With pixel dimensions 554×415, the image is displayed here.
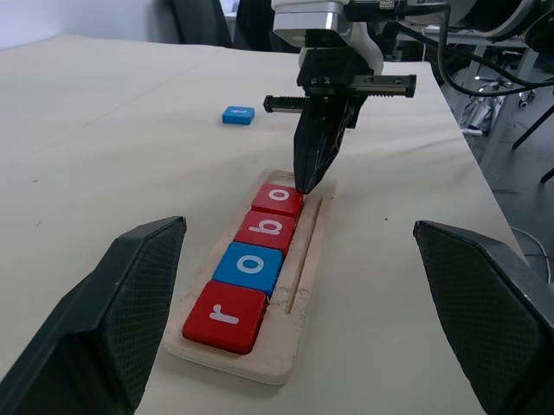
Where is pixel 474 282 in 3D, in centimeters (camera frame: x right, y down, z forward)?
(4.2, 1.6, 7.3)

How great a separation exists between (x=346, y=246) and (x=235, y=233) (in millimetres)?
72

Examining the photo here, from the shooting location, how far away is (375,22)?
0.655 feet

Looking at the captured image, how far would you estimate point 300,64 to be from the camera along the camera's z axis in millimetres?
241

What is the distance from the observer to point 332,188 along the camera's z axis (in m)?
0.265

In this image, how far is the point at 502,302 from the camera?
64 millimetres

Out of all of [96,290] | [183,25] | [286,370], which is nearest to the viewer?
[96,290]

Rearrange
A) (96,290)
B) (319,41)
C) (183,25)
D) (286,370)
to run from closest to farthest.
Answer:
(96,290) → (286,370) → (319,41) → (183,25)

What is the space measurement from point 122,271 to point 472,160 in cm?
35.8

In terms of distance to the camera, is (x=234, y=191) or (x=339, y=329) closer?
(x=339, y=329)

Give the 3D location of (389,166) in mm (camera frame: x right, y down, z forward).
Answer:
(103, -40, 317)

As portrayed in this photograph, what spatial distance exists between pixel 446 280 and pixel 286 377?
0.283ft

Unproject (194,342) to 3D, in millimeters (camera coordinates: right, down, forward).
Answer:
(-37, 59, 149)

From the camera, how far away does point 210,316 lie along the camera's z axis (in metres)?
0.152

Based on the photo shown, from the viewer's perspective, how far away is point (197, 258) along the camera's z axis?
0.207 metres

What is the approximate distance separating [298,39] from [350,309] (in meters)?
0.171

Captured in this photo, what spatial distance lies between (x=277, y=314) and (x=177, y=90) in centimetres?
41.0

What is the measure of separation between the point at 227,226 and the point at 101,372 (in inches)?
6.55

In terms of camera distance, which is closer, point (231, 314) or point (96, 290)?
point (96, 290)

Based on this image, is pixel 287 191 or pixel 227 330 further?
pixel 287 191

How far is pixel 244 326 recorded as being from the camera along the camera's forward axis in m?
0.149

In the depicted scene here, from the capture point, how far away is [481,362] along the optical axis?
2.74 inches

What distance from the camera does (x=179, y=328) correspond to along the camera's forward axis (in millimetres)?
156
